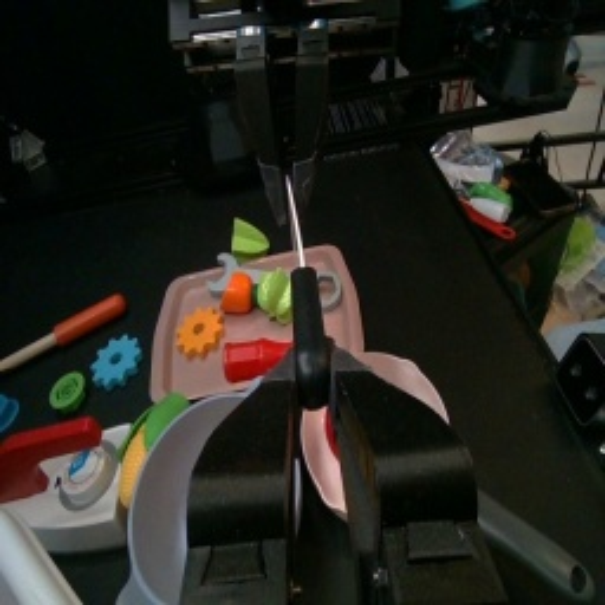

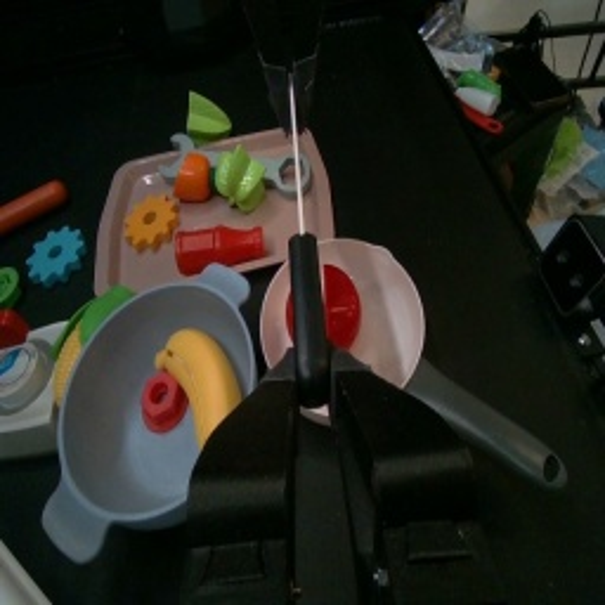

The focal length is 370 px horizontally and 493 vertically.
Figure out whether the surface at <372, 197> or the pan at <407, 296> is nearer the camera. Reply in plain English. The pan at <407, 296>, I think.
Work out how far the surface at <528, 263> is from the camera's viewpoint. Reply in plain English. The camera is 29.9 cm from the surface at <528, 263>.
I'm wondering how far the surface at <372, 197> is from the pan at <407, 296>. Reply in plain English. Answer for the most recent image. It's about 11.2 cm.
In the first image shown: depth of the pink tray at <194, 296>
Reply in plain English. It's about 43.6 cm away.
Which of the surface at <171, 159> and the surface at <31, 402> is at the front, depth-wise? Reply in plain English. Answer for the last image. The surface at <31, 402> is the nearer one.
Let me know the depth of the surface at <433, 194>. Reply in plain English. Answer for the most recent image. It's about 34.5 cm away.
